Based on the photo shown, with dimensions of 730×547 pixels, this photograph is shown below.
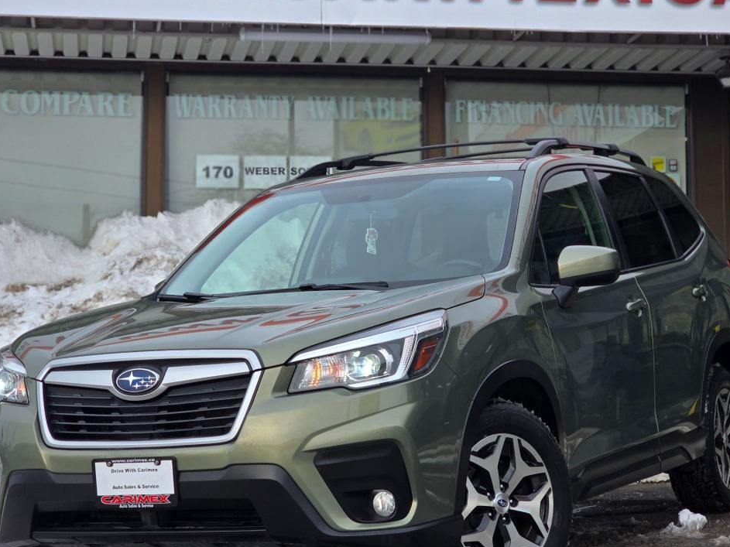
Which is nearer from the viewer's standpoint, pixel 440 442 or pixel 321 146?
pixel 440 442

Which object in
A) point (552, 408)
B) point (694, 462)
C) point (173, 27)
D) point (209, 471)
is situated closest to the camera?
point (209, 471)

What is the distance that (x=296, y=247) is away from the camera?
5.62 metres

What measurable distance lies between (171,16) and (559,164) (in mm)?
4047

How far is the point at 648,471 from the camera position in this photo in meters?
5.64

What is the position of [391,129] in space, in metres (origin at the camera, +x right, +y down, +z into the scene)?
(0.24, -1.31, 10.95)

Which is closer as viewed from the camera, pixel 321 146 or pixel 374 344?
pixel 374 344

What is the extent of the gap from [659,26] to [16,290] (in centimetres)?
555

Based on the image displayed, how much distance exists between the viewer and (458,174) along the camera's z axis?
5.52 m

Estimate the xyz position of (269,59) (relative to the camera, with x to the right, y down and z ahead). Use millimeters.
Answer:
(-842, -1889, 10685)

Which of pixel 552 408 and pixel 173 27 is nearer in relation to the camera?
pixel 552 408

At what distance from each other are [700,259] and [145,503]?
367 cm

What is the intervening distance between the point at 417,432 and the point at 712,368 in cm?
296

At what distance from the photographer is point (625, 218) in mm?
6031

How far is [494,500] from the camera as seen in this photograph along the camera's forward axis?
4.43 m

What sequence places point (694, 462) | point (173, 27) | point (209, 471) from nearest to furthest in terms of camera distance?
point (209, 471)
point (694, 462)
point (173, 27)

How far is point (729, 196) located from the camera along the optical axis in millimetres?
11261

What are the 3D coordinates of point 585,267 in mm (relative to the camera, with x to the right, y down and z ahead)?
(905, -25, 4953)

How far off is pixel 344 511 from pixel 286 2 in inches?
218

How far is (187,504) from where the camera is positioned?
4.10m

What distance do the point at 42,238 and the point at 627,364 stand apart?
633 centimetres

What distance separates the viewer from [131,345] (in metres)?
4.35

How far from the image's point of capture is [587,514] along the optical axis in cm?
710
